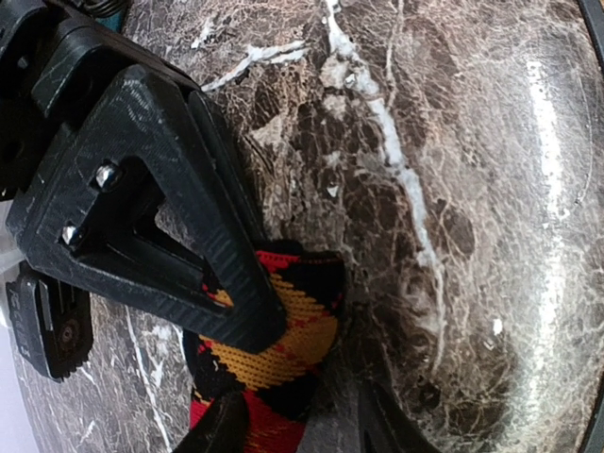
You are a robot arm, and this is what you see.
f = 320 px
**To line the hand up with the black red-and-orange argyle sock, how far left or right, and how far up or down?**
0.3 in to the left, then 0.3 in up

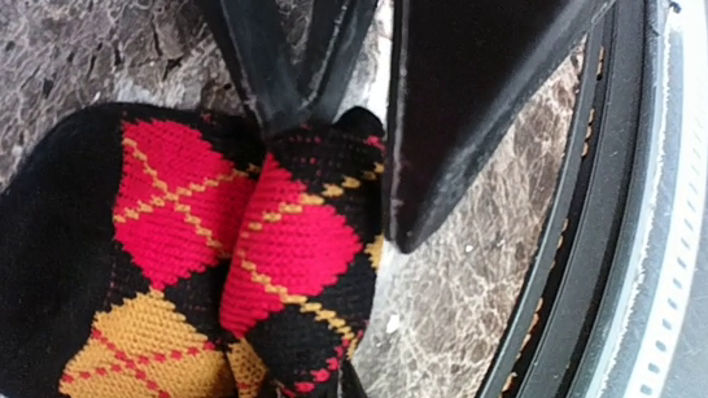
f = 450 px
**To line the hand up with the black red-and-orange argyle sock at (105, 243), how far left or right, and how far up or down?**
1.7 in to the left, then 1.1 in up

